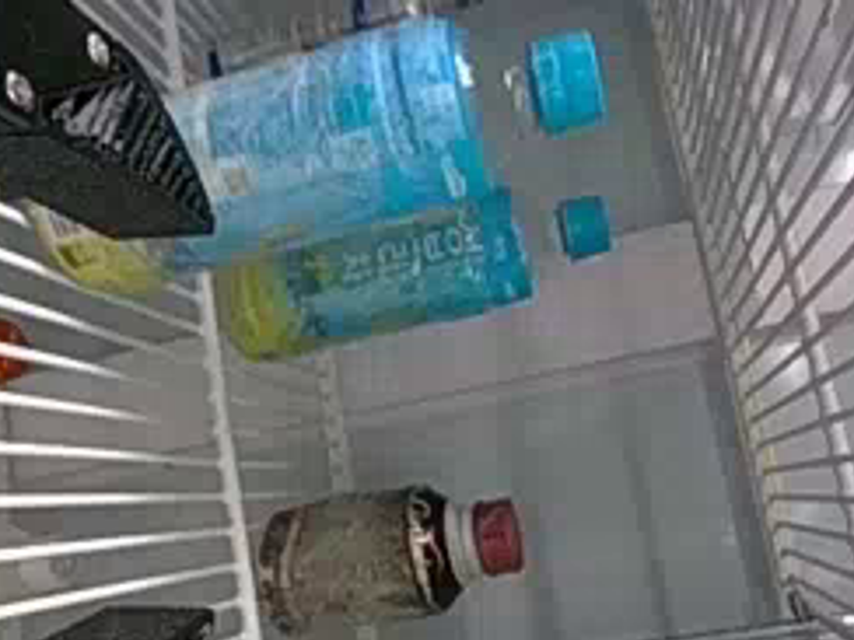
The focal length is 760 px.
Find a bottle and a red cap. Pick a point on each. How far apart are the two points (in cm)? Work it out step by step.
Bottle: pixel (372, 557), depth ≈ 36.2 cm
Red cap: pixel (498, 522), depth ≈ 36.8 cm
Offset across the image ≈ 6.2 cm
Depth offset = 36.8 - 36.2 = 0.6 cm
Distance = √(offset across the image² + depth offset²) = √(6.2² + 0.6²) = 6.2 cm
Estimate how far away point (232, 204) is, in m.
0.26
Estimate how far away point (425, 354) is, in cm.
54.6
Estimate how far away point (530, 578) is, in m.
0.53
